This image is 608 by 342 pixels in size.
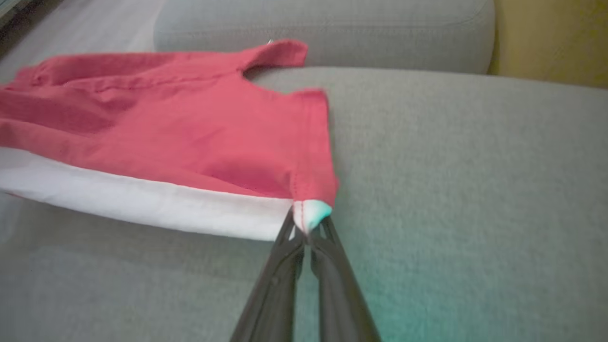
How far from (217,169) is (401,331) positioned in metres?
0.146

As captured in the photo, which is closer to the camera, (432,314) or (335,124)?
(432,314)

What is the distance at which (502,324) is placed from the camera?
100mm

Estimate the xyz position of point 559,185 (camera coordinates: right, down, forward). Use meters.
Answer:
(0.152, 0.008, 0.133)

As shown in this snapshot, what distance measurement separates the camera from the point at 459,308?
0.107m

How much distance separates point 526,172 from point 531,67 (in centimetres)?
23.4

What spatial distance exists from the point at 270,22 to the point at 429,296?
384 millimetres

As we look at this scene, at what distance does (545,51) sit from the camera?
0.879 feet

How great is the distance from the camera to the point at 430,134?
0.168 meters

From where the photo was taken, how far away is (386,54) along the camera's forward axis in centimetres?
32.2

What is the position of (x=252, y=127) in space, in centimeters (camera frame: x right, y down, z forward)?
(-4.1, -3.5, 19.2)

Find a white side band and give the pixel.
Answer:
[151, 203]

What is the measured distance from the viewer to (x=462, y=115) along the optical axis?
17.4cm

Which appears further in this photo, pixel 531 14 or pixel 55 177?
pixel 531 14

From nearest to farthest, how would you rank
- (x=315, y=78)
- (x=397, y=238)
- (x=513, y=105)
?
(x=397, y=238), (x=513, y=105), (x=315, y=78)

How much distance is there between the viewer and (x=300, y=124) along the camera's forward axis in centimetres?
18.9

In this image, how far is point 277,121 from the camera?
0.193m

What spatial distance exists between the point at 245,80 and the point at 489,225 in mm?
228
